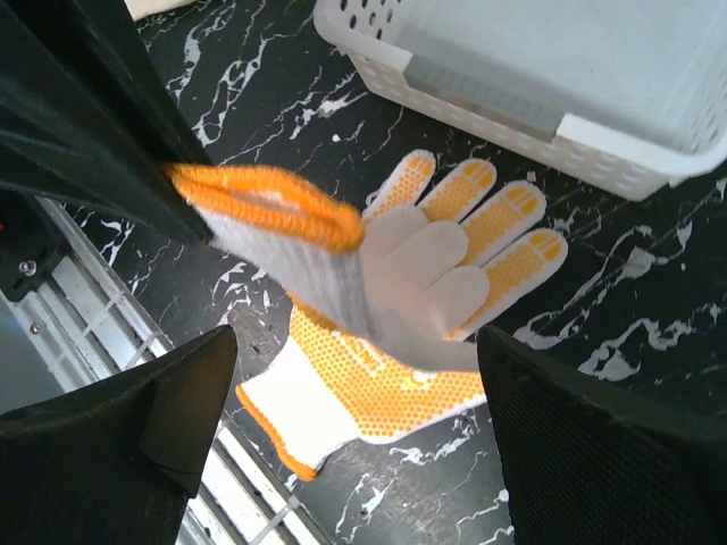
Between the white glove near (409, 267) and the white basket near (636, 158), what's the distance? About 5.2 in
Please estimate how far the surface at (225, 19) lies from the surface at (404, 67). About 8.7 in
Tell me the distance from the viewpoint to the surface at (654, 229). About 10.1 in
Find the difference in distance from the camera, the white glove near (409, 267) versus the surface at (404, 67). About 2.1 in
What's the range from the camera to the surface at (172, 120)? About 4.6 in
